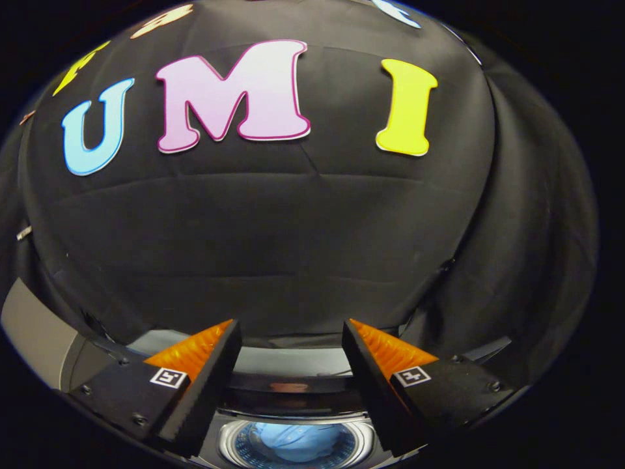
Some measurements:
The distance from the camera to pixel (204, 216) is 47 centimetres.
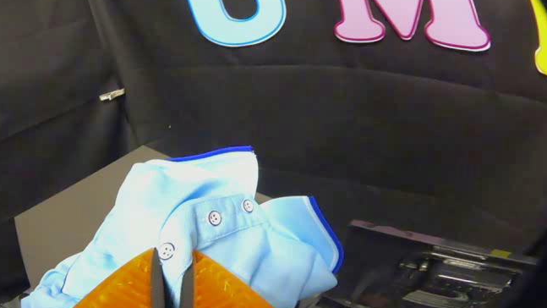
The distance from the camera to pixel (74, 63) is 82 centimetres.
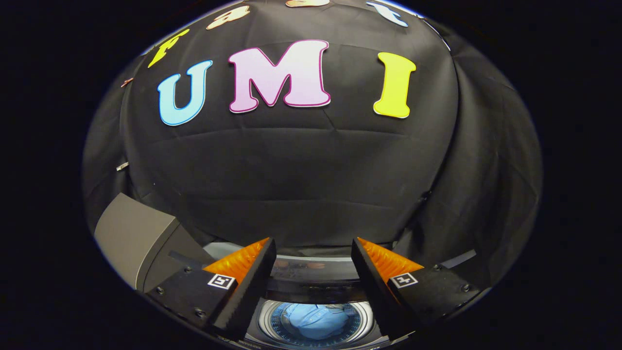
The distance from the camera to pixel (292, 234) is 64 centimetres.
